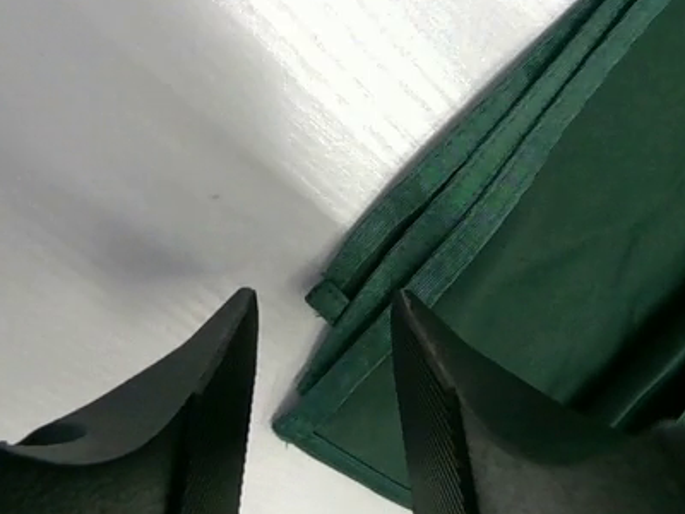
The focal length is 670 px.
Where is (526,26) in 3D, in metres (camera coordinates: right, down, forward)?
(0.043, -0.054, 0.155)

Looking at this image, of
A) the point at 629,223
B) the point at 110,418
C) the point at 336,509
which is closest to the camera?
the point at 110,418

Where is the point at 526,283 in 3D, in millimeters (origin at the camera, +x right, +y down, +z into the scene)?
(49, 7, 180)

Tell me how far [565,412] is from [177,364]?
0.055 m

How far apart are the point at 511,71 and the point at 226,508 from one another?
11.5 cm

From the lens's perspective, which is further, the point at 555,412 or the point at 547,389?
the point at 547,389

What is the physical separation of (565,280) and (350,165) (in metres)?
0.069

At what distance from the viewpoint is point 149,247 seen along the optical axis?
0.511 ft

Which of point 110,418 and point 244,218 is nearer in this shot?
point 110,418

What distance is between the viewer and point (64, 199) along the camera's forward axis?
147 millimetres

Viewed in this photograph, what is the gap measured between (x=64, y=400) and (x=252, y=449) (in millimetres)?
51

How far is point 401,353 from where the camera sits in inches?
5.13

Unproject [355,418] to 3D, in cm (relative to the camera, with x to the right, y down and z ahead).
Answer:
(0.3, 4.4, 18.5)

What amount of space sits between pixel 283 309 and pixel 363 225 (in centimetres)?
3.0

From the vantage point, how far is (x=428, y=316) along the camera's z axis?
12.9 centimetres

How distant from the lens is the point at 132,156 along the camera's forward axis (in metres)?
0.146

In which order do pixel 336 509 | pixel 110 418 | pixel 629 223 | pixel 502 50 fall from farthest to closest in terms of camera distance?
1. pixel 336 509
2. pixel 629 223
3. pixel 502 50
4. pixel 110 418

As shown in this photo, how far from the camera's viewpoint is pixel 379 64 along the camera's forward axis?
0.151 m

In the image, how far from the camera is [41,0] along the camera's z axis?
0.130 meters

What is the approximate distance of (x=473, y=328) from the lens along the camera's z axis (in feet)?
0.596

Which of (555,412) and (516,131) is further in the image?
(516,131)

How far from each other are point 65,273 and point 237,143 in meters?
0.049

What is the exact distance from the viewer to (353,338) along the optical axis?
176 mm
